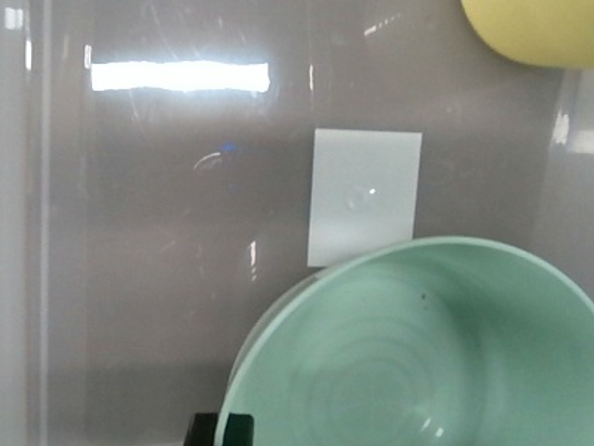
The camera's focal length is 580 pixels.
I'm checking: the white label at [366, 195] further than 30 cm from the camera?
No

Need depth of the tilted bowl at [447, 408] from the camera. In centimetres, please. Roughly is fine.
20 cm

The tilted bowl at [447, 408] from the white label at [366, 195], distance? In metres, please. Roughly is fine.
0.08 m

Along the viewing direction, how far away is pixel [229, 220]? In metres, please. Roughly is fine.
0.19 m

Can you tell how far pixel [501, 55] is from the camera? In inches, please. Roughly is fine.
8 in

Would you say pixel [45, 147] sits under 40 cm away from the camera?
Yes

